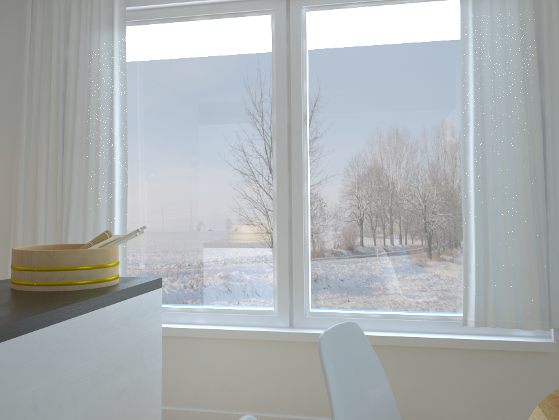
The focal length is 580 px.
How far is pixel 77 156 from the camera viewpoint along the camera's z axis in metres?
3.43

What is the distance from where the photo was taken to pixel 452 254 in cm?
319

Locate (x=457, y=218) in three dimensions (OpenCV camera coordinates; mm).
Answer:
(972, 44, 3178)

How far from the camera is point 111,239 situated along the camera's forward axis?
2.24 m

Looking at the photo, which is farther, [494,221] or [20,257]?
[494,221]

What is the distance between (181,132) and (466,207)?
170cm

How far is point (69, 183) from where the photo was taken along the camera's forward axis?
11.3ft

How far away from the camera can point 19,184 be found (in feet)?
11.6

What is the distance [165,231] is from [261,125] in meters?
0.87

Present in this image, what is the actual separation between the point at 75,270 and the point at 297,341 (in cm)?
160

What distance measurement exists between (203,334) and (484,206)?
169cm

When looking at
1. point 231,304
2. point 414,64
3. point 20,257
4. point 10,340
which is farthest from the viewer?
point 231,304

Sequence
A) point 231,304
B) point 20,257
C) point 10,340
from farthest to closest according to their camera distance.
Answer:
point 231,304
point 20,257
point 10,340

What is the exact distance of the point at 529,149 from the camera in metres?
2.92

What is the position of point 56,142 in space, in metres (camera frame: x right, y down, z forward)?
(-1.36, -0.41, 3.49)

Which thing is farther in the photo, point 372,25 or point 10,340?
point 372,25

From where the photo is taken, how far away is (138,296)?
2.12 m

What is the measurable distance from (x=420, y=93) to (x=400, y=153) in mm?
350

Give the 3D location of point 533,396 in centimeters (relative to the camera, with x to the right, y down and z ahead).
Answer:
(129, 94, 302)

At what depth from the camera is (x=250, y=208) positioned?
341 centimetres

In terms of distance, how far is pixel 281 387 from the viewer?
3286 millimetres

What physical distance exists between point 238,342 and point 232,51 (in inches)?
67.3

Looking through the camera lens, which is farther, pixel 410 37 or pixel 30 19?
pixel 30 19
